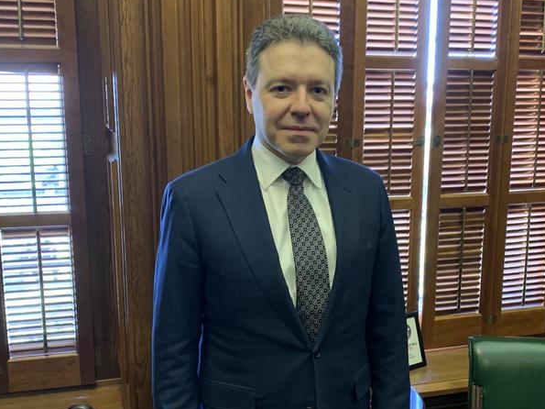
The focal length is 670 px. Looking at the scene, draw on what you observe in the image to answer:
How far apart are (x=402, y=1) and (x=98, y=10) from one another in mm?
916

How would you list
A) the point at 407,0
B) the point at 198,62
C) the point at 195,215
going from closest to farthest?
the point at 195,215, the point at 198,62, the point at 407,0

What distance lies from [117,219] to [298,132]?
34.1 inches

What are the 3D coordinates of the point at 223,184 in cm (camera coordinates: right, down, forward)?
(-8, -3, 120)

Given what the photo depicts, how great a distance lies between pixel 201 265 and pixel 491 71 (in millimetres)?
1485

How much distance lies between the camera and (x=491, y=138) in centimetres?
228

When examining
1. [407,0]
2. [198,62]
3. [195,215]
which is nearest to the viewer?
[195,215]

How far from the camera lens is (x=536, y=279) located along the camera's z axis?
7.93 ft

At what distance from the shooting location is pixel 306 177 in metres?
1.26

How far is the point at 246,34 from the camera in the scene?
5.93ft

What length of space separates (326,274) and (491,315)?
1.39 m

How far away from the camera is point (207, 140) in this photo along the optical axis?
1793 millimetres

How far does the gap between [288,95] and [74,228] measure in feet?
3.42

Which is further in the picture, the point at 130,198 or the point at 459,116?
the point at 459,116

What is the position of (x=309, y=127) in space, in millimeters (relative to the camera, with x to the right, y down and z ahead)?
(64, -133, 1174)

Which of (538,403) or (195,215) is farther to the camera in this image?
(538,403)

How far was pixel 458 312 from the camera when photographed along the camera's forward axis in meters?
2.36

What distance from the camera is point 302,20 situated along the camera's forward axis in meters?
1.19

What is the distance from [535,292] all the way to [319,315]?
1522mm

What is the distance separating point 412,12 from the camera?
7.03ft

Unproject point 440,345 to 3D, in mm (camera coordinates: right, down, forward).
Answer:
(599, 502, 2355)

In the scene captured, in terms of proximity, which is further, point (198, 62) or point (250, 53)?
point (198, 62)

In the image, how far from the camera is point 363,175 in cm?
133
